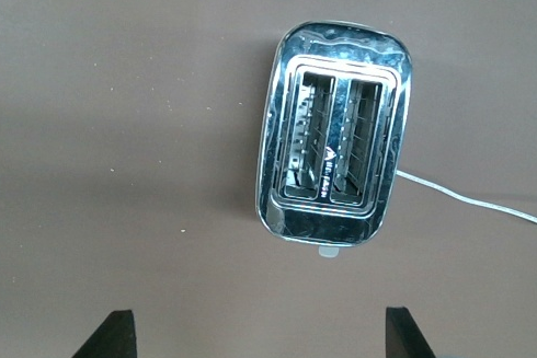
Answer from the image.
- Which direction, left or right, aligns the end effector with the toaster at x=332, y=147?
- right
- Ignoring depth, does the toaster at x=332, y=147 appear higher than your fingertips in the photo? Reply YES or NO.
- YES
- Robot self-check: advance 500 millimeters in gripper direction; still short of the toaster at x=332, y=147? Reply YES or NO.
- NO
